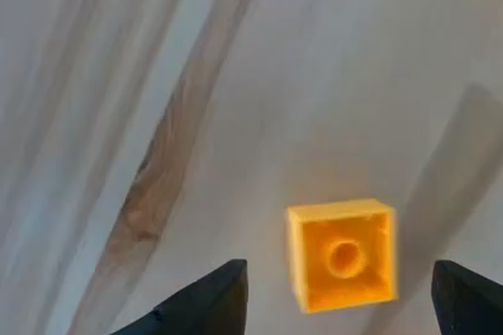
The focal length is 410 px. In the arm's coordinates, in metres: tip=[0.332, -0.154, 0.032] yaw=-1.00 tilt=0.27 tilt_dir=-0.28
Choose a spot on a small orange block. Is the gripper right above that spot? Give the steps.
Small orange block: at (340, 231)
Where the gripper would land: (326, 255)
Gap right in the image ≈ 0.005 m
Gap up in the image ≈ 0.008 m
Image right, in the arm's axes = (cos(yaw), sin(yaw)) = (cos(-1.00), sin(-1.00)) = (0.540, -0.841)
Image up, in the arm's axes = (-sin(yaw), cos(yaw)) = (0.841, 0.540)
Move = gap right × image right + gap up × image up = 0.005 × (0.540, -0.841) + 0.008 × (0.841, 0.540) = (0.009, 0.000) m
Target = tip + move = (0.332, -0.154) + (0.009, 0.000) = (0.341, -0.154) m
Length of the move = √(0.009² + 0.000²) = 0.009 m
Lined up (within 0.02 m)? 0.009 < 0.02, so yes
